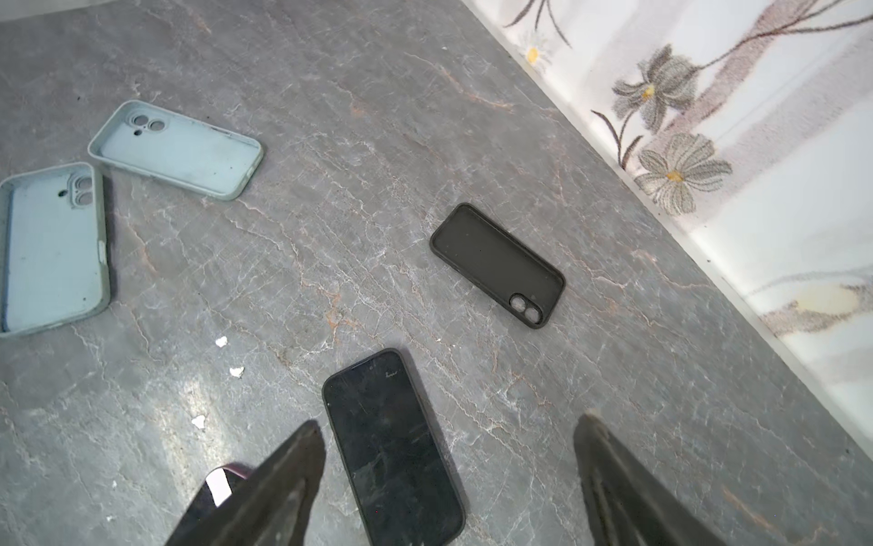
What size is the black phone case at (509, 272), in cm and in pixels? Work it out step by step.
Physical span ≈ 15.3 cm
Endpoints: (443, 221), (554, 307)
Span in pixels = √((554 - 443)² + (307 - 221)²) = 140 px
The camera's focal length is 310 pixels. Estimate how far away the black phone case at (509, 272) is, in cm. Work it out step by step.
Depth = focal length × physical span / span in pixels = 310 × 15.3 / 140 = 33.9 cm
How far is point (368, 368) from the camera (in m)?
0.278
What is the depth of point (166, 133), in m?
0.339
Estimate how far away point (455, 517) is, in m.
0.255
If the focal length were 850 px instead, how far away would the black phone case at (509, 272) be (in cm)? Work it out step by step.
Depth = focal length × physical span / span in pixels = 850 × 15.3 / 140 = 92.9 cm
